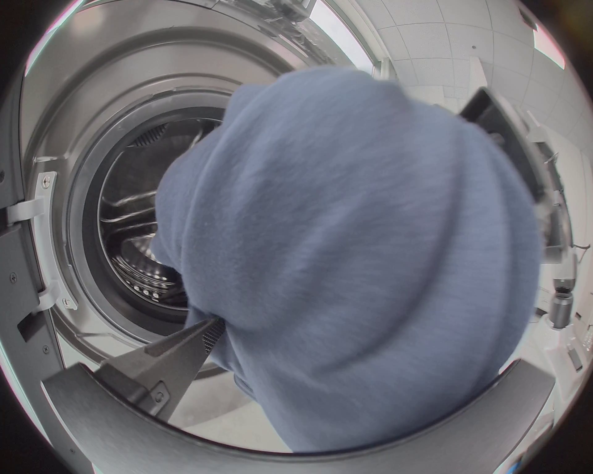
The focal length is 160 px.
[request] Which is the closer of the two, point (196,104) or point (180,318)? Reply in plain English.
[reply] In this photo, of point (196,104) and point (180,318), the one closer to the camera is point (196,104).
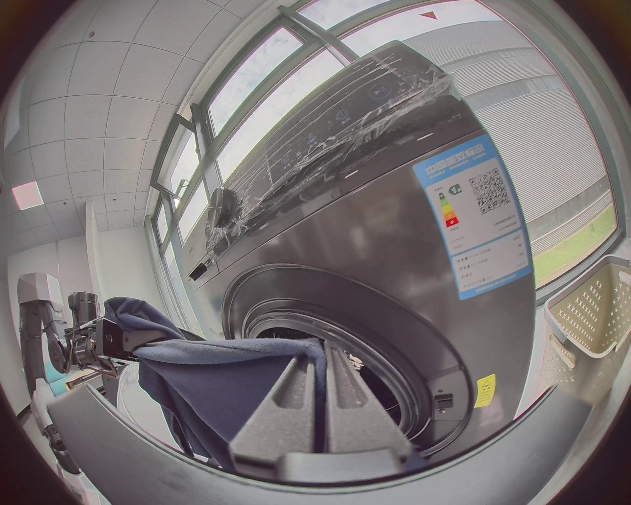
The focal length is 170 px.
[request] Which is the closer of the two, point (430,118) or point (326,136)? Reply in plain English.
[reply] In this photo, of point (430,118) and point (326,136), the one closer to the camera is point (430,118).
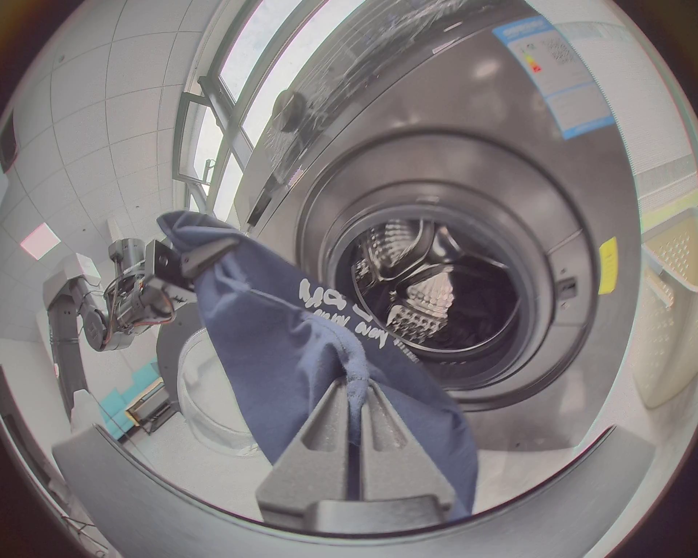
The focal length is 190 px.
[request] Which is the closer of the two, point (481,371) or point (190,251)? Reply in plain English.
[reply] In this photo, of point (481,371) and point (190,251), the one closer to the camera is point (190,251).
